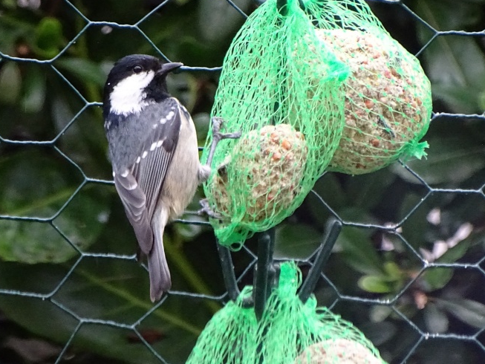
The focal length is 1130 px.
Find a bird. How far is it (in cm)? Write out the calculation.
Position in the image: (149, 154)
Edge pixels: (138, 54), (160, 297)
Size in pixels = √((160 − 138)² + (297 − 54)²) = 244 px
Real size ≈ 10.4 cm
Depth = focal length × real size / size in pixels = 1130 × 10.4 / 244 = 48.2 cm
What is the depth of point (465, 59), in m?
0.517
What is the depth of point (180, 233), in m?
0.520
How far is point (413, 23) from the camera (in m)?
0.534
